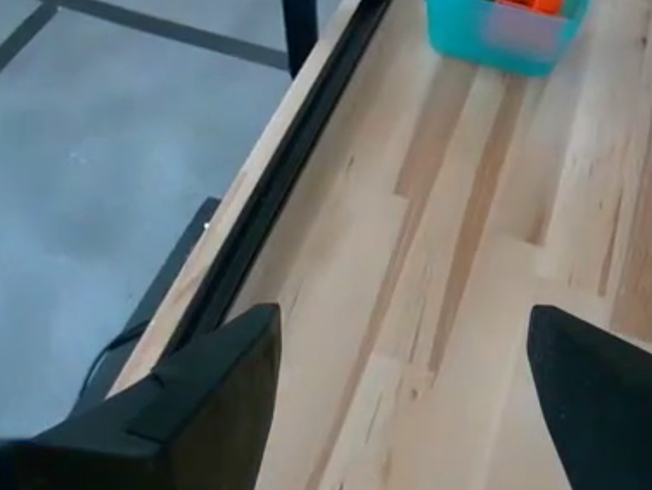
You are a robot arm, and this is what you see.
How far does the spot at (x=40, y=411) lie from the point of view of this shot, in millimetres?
~1268 millimetres

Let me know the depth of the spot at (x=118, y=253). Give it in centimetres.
~145.1 centimetres

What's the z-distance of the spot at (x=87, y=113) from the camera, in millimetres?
~1693 millimetres

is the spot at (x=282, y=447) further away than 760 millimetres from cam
no

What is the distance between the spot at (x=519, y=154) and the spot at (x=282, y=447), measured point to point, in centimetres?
~27.6 centimetres

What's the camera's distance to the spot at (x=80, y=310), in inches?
~54.3 inches

